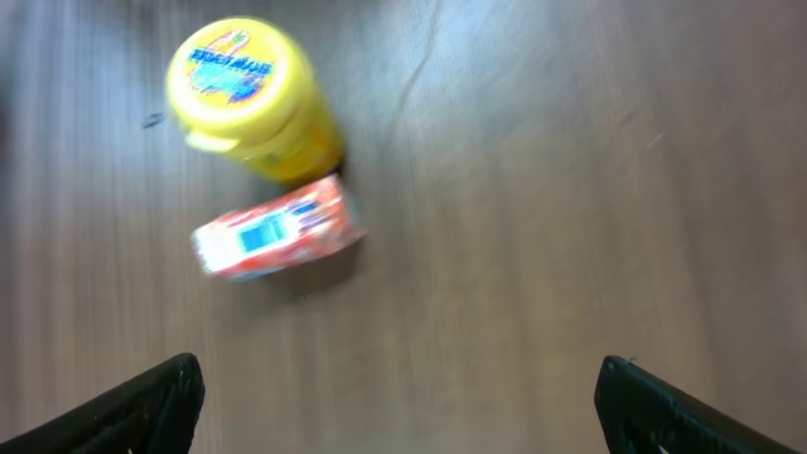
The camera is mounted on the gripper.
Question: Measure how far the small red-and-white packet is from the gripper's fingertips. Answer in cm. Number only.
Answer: 12.1

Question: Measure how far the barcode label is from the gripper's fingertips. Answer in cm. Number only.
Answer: 12.9

